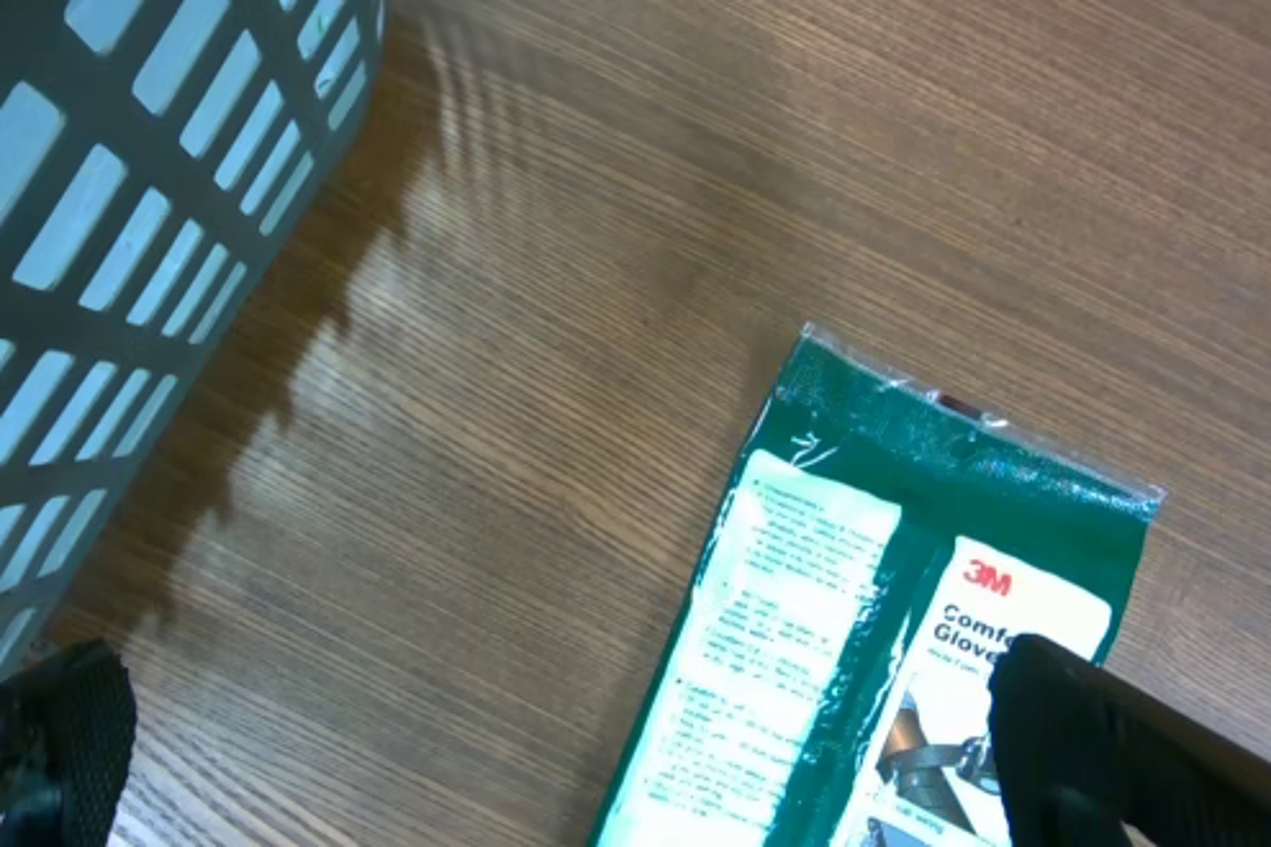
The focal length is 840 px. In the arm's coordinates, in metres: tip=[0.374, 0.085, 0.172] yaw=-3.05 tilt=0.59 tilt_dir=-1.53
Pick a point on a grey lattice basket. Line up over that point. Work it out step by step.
Grey lattice basket: at (55, 103)
Where the gripper would land: (544, 568)
Error right in the image ≈ -0.075 m
Error up in the image ≈ 0.078 m
Image right, in the arm's axes = (cos(yaw), sin(yaw)) = (cos(-3.05), sin(-3.05)) = (-0.996, -0.091)
Image up, in the arm's axes = (-sin(yaw), cos(yaw)) = (0.091, -0.996)
Move = error right · image right + error up · image up = -0.075 · (-0.996, -0.091) + 0.078 · (0.091, -0.996) = (0.082, -0.071) m
Goal = tip + move = (0.374, 0.085) + (0.082, -0.071) = (0.456, 0.014) m
Distance to move = √(0.082² + (-0.071)²) = 0.108 m
Lined up before moving (within 0.02 m)? 0.108 ≥ 0.02, so no
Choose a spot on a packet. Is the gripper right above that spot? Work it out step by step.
Packet: at (915, 540)
Where the gripper would land: (544, 568)
Error right in the image ≈ 0.120 m
Error up in the image ≈ 0.011 m
Image right, in the arm's axes = (cos(yaw), sin(yaw)) = (cos(-3.05), sin(-3.05)) = (-0.996, -0.091)
Image up, in the arm's axes = (-sin(yaw), cos(yaw)) = (0.091, -0.996)
Move = error right · image right + error up · image up = 0.120 · (-0.996, -0.091) + 0.011 · (0.091, -0.996) = (-0.119, -0.022) m
Goal = tip + move = (0.374, 0.085) + (-0.119, -0.022) = (0.255, 0.063) m
Distance to move = √((-0.119)² + (-0.022)²) = 0.121 m
Lined up (within 0.02 m)? 0.121 ≥ 0.02, so no
